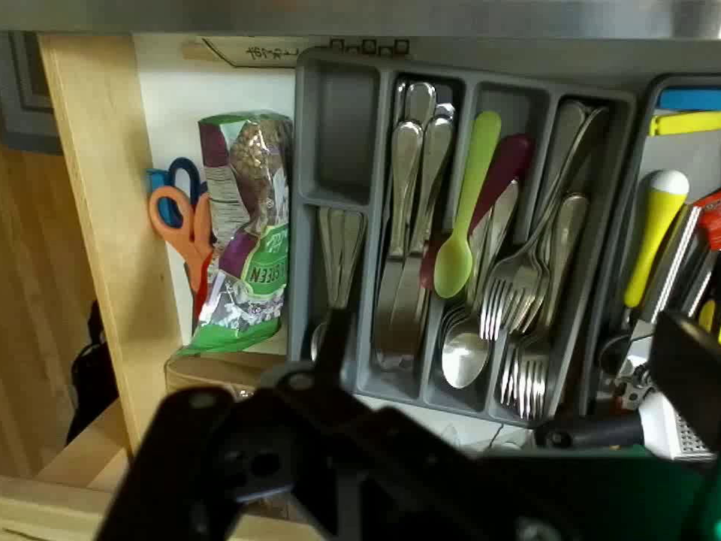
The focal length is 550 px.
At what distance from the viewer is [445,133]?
1.426ft

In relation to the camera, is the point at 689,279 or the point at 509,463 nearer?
the point at 509,463

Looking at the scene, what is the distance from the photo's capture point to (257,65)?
0.481 meters

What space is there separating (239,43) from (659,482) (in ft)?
1.553

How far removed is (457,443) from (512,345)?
0.141 m

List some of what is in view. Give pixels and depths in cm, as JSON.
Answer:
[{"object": "metal spoon", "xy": [466, 357], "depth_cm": 48.9}, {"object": "green spoon", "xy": [454, 263], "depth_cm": 47.0}]

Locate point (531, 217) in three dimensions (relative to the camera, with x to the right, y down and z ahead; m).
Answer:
(0.141, -0.044, 0.446)

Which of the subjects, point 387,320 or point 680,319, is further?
point 387,320

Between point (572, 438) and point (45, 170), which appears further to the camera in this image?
point (45, 170)

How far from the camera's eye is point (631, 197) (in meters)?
0.415

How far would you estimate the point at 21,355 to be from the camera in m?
1.982

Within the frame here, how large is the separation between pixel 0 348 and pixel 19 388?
6.59 inches

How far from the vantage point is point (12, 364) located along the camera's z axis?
201.4cm

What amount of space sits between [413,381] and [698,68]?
35.5 centimetres

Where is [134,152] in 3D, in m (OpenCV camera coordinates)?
(-0.206, -0.108, 0.520)

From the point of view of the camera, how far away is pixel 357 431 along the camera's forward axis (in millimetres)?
92

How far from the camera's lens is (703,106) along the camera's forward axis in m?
0.386

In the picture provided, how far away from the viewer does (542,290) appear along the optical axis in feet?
1.535
